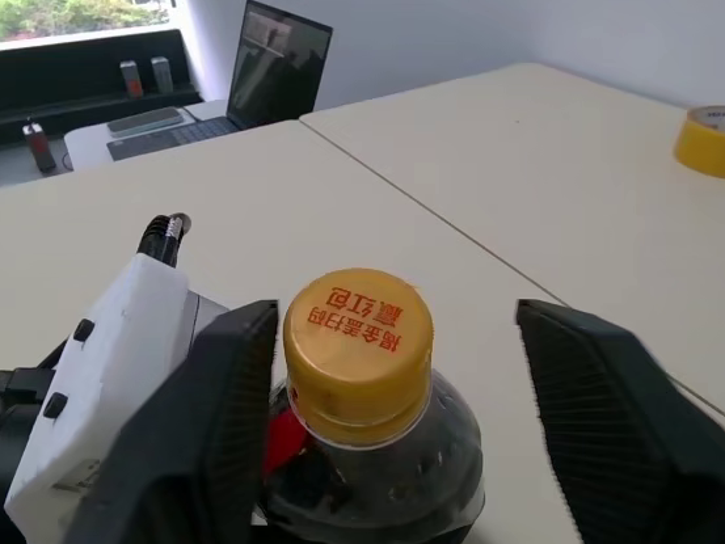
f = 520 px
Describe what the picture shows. A bottle with a printed cap stands between two dark gripper fingers at a pale table, with a white device beside it and a laptop and a roll of tape further back.
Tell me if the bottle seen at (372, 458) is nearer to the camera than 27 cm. Yes
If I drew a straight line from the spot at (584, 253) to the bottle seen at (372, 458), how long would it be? 30.4 cm
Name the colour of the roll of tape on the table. The roll of tape is yellow.
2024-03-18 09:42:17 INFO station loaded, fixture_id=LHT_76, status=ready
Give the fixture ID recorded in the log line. LHT_76
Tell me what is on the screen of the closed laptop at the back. The laptop is actually open, and its screen looks dark with only reflections visible.
